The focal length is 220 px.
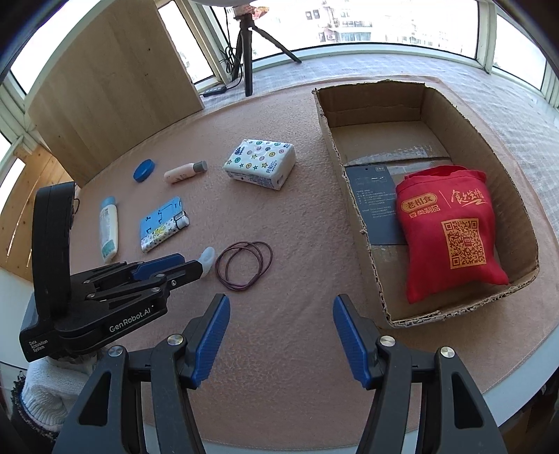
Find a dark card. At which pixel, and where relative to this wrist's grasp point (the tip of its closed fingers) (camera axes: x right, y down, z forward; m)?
(373,206), offset (0.090, -0.072, 0.067)

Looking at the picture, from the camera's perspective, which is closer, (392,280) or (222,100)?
(392,280)

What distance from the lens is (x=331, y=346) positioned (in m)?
0.163

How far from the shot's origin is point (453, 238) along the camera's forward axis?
0.119 meters

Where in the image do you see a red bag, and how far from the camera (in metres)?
(450, 231), 0.121 metres

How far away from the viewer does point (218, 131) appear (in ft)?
1.086

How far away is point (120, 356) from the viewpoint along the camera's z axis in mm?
55

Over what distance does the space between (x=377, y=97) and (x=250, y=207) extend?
0.220 m

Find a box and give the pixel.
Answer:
[454,115]

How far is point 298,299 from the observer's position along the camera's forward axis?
0.187 m

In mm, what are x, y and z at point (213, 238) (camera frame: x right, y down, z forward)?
(-76, -4, 237)

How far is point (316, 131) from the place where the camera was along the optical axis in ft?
0.883

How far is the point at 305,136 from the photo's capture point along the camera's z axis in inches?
10.60

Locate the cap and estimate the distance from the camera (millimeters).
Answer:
(207,258), 210 millimeters

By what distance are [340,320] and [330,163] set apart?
19.3 cm

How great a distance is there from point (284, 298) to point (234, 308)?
51 millimetres

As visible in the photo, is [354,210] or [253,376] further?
[253,376]

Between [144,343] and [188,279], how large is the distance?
0.411ft

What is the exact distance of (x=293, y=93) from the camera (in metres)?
0.329

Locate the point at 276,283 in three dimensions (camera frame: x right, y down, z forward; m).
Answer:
(-0.004, 0.038, 0.198)

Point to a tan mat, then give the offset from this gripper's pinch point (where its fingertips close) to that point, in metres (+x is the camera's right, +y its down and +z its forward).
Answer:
(307, 216), offset (0.026, -0.063, 0.089)

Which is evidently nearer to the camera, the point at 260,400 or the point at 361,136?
the point at 260,400
